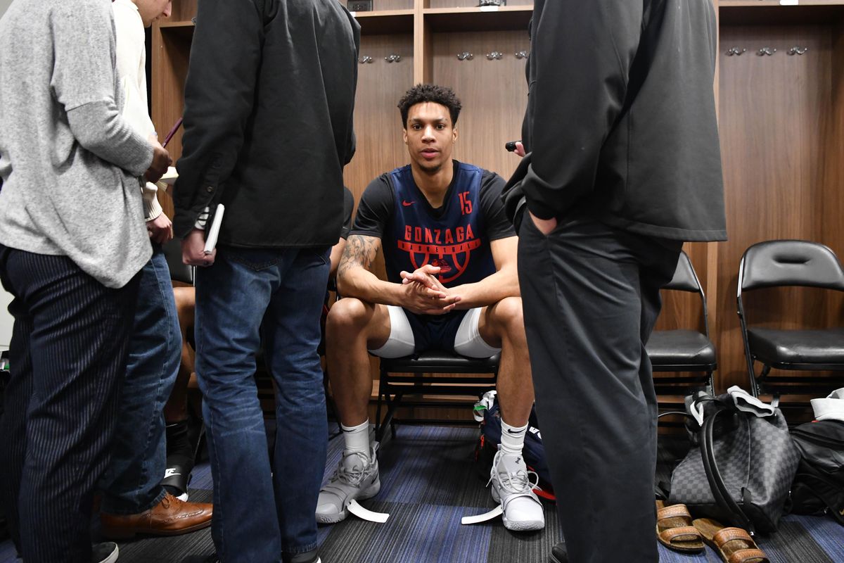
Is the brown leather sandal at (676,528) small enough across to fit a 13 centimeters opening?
yes
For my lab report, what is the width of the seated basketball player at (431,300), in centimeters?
56.7 centimeters
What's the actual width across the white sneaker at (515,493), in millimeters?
117 millimeters
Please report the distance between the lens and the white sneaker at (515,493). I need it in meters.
2.274 meters
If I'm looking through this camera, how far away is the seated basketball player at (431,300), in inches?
96.5 inches
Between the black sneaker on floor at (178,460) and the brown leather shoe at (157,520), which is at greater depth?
the black sneaker on floor
